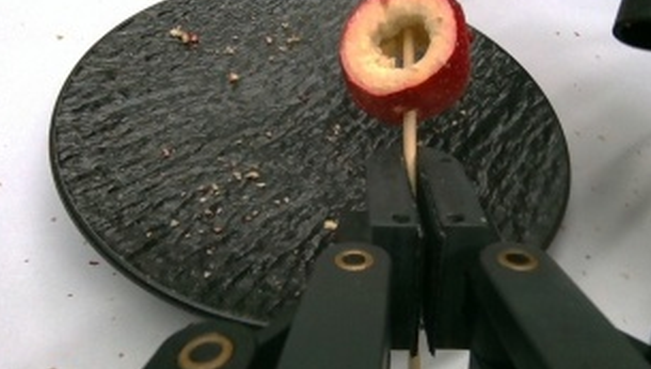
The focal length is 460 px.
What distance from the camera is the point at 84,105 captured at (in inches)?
7.25

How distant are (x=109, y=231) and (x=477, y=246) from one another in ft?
0.384

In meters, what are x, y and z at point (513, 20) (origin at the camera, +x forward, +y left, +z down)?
(0.306, -0.130, -0.114)

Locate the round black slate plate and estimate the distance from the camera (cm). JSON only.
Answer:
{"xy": [176, 150], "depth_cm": 18.4}

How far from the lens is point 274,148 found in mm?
195

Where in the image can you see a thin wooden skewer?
(410,133)

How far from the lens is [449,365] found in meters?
0.150

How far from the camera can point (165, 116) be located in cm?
19.5

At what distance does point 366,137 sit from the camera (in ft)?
0.674

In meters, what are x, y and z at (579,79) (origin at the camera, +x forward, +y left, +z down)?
(0.267, -0.154, -0.063)

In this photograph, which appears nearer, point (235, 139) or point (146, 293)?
point (146, 293)

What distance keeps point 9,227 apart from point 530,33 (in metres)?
0.302

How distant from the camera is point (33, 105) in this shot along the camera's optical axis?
211 millimetres

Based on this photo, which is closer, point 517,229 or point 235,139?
point 517,229

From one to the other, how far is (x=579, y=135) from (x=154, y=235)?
209mm

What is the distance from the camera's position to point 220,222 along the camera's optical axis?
16.4cm

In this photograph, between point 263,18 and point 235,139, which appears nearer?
point 235,139

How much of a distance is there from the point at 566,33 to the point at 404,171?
0.275 m

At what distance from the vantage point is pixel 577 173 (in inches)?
8.47
